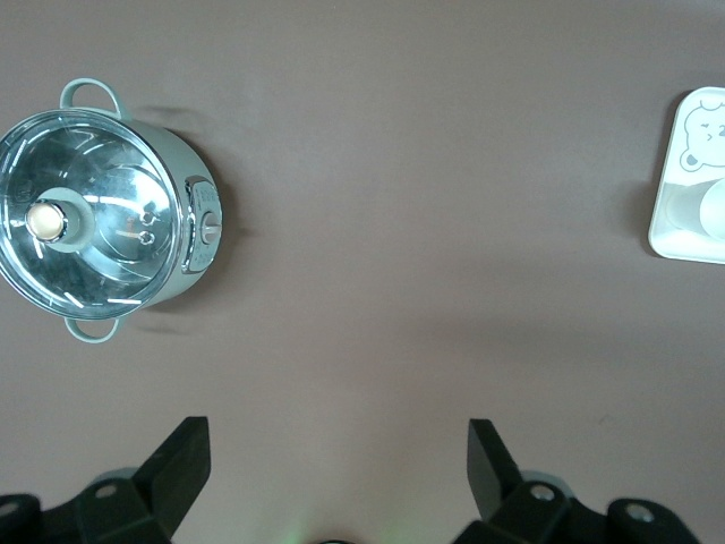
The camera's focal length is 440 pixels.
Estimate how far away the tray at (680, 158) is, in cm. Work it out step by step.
True size ≈ 21.4 cm
Edge pixels: (685, 95), (685, 260)
Apparent size = 260 - 95 = 165 px
Distance = focal length * true size / apparent size = 440 * 21.4 / 165 = 57.1 cm
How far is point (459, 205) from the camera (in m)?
0.61
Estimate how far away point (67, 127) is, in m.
0.49
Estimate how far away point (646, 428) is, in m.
0.65
